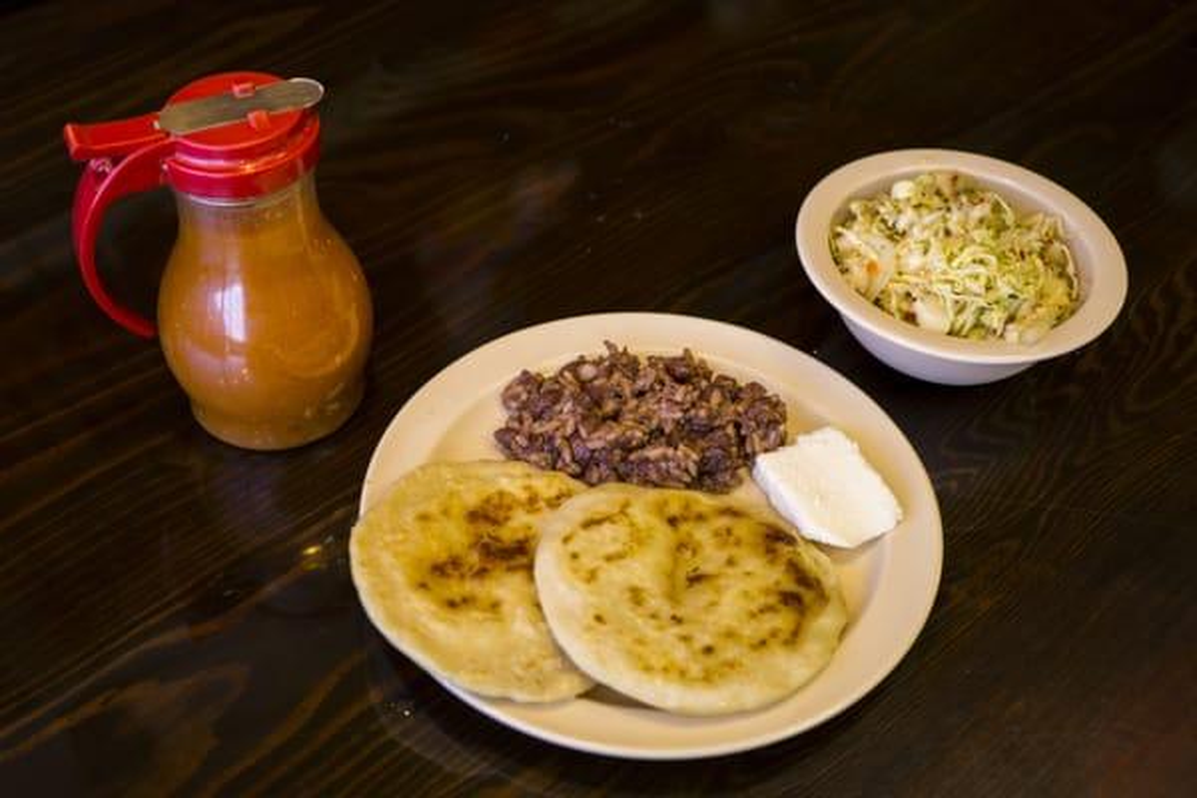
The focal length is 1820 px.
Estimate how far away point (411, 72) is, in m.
1.01
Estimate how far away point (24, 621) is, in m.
0.71
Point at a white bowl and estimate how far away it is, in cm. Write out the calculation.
Location: (940, 346)
Edge pixels: (797, 234), (1124, 298)
Size in pixels = sqrt((1124 - 797)^2 + (298 - 234)^2) = 333 px
Physical size ≈ 14.8 cm
Depth = focal length * physical size / size in pixels = 1820 * 14.8 / 333 = 80.9 cm
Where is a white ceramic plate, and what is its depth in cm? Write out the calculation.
Location: (808, 401)
Edge pixels: (429, 382), (912, 641)
Size in pixels = sqrt((912 - 429)^2 + (641 - 382)^2) = 548 px
Physical size ≈ 22.6 cm
Depth = focal length * physical size / size in pixels = 1820 * 22.6 / 548 = 75.1 cm
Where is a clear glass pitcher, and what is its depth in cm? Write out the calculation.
Location: (238, 264)
Edge pixels: (170, 100), (314, 439)
Size in pixels = sqrt((314 - 170)^2 + (439 - 100)^2) = 368 px
Physical size ≈ 14.7 cm
Depth = focal length * physical size / size in pixels = 1820 * 14.7 / 368 = 72.7 cm
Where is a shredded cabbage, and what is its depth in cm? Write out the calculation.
Location: (958, 260)
Edge pixels: (836, 226), (1078, 294)
Size in pixels = sqrt((1078 - 836)^2 + (294 - 226)^2) = 251 px
Physical size ≈ 11.4 cm
Depth = focal length * physical size / size in pixels = 1820 * 11.4 / 251 = 82.7 cm
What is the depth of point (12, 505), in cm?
75.3
